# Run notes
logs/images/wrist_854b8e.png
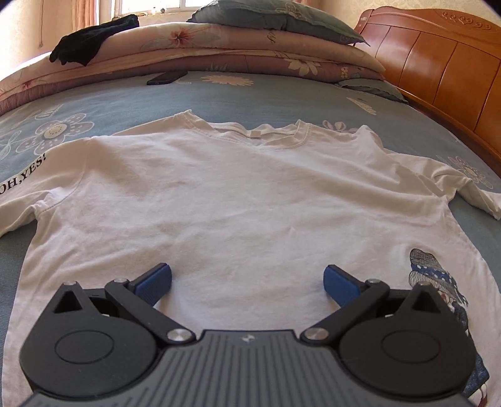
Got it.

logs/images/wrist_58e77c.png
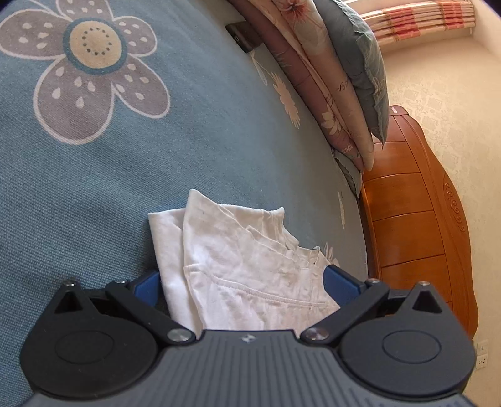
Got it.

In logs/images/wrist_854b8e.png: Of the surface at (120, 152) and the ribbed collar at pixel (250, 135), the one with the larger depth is the ribbed collar at pixel (250, 135).
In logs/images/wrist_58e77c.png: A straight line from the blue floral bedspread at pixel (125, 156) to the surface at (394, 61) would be 256.8 centimetres long.
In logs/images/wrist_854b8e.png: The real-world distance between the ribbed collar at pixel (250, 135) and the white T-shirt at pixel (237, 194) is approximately 13.6 centimetres.
